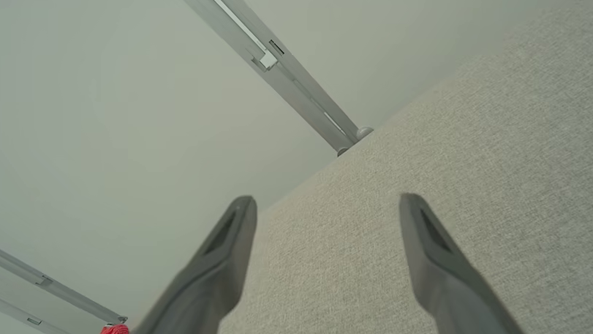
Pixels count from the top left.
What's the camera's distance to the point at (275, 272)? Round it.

Looks like 37 centimetres.

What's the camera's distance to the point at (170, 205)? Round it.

Looks like 85 centimetres.

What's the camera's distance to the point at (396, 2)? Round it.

Looks like 58 centimetres.

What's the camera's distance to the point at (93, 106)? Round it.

Looks like 72 centimetres.

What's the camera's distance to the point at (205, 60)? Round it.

Looks like 65 centimetres.

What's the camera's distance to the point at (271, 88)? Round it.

Looks like 67 centimetres.

